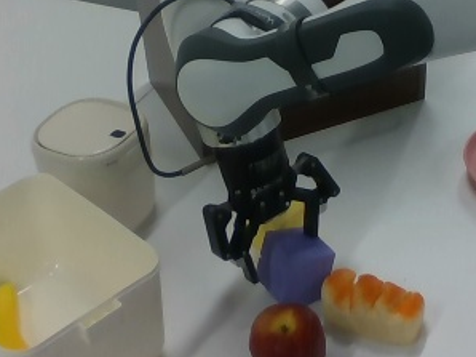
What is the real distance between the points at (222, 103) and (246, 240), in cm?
25.4
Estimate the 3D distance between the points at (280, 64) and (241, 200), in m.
0.271
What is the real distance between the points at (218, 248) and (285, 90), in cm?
29.8
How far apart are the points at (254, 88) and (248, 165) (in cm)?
19.7
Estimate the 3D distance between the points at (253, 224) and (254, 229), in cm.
0.6
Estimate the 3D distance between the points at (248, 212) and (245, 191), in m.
0.024
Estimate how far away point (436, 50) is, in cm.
75.3
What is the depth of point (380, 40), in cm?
75.2
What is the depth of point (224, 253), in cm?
103.5
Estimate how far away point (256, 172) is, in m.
1.009
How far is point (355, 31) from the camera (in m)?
0.758
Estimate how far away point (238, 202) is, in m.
1.033
